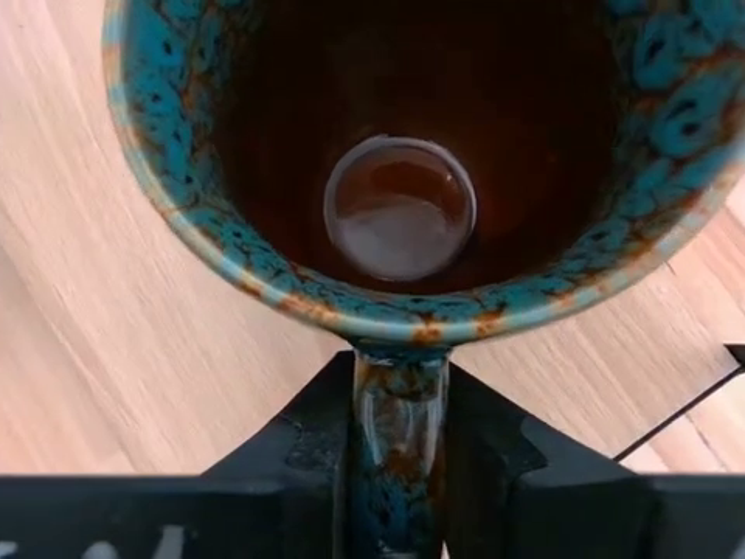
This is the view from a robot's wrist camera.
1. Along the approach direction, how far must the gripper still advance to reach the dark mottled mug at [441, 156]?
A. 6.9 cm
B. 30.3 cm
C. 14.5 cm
A
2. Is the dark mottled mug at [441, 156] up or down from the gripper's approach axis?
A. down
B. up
B
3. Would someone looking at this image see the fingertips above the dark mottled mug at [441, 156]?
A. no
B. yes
A
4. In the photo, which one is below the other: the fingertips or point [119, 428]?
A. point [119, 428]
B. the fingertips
A
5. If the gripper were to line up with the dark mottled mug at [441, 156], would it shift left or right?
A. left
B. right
B
